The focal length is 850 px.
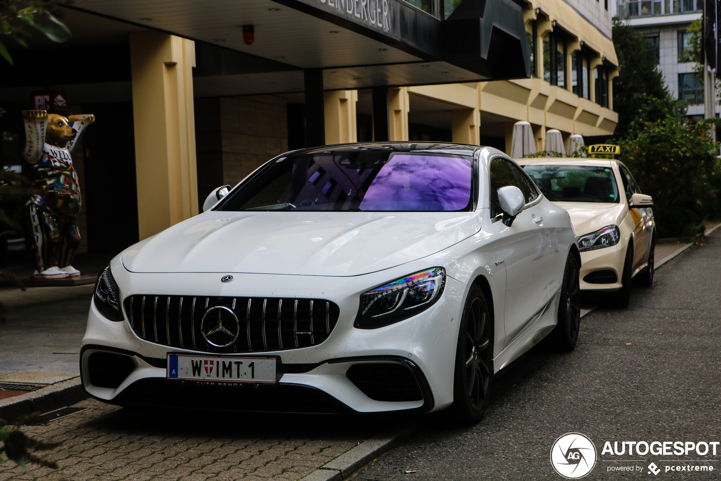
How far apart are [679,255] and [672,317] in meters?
7.34

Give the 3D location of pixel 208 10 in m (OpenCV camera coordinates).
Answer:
(-1.68, -2.54, 9.36)

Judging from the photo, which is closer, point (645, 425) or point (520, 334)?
point (645, 425)

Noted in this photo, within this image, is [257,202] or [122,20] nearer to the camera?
[257,202]

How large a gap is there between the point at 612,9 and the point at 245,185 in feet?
149

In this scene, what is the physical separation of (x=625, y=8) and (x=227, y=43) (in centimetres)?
6778

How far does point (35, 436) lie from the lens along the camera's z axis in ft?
14.4

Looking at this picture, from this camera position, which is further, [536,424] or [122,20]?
[122,20]

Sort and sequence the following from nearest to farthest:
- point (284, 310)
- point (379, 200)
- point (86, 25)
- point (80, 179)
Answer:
point (284, 310) → point (379, 200) → point (86, 25) → point (80, 179)

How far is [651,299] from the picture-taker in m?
9.62

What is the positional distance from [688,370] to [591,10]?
1501 inches

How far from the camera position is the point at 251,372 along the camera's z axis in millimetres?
3893

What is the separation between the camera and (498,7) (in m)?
14.5

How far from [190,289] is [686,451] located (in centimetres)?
247

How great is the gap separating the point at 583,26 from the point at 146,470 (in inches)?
1501

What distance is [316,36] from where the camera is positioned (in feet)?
36.2

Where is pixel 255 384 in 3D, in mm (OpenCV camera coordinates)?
(-484, 663, 3891)

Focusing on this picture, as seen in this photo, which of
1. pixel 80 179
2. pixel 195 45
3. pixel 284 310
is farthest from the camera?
pixel 80 179

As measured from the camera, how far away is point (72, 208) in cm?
1136

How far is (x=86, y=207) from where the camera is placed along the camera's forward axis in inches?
736

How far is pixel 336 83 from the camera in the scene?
16172 mm

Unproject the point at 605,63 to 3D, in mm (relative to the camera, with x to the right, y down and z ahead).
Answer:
(12800, -9271, 44281)

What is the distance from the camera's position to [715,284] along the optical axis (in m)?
10.9
